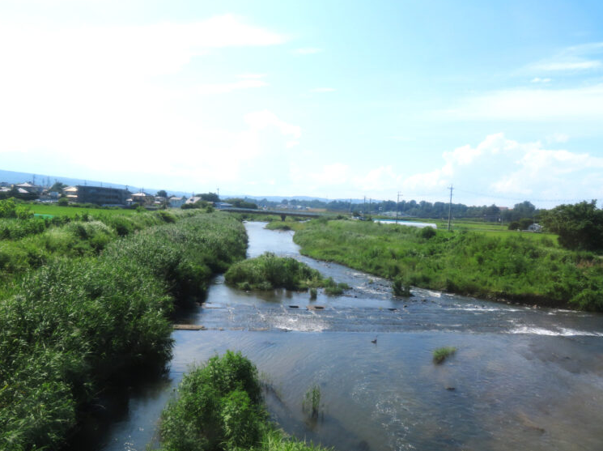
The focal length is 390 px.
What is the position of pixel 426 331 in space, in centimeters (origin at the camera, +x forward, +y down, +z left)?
(1992, 536, -632)

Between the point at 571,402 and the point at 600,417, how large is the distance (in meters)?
0.90

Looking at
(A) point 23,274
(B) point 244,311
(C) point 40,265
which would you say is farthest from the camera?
(B) point 244,311

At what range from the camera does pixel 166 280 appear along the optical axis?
68.8 feet

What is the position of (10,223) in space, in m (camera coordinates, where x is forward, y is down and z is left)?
(21.76, -0.12, 16.34)

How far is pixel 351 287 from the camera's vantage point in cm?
2851

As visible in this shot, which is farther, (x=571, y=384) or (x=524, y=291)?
(x=524, y=291)

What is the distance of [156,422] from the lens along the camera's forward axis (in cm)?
1043

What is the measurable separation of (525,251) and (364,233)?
1003 inches

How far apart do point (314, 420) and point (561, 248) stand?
32.7 m

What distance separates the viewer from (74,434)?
9.41m

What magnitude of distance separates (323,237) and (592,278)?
32.0 m

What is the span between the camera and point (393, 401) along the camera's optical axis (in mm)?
12525

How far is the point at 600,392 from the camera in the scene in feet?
47.1

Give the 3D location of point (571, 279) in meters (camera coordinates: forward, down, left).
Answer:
(26.65, 3.65, -18.04)

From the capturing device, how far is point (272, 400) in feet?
39.2

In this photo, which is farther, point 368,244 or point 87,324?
point 368,244

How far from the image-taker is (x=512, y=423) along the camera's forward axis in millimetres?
11730

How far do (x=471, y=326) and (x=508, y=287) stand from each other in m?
8.40

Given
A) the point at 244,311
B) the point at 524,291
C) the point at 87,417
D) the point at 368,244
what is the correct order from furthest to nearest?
the point at 368,244 > the point at 524,291 > the point at 244,311 > the point at 87,417

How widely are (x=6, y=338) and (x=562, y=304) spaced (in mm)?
29381

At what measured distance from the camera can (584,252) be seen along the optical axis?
31047mm

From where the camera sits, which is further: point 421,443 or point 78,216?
point 78,216
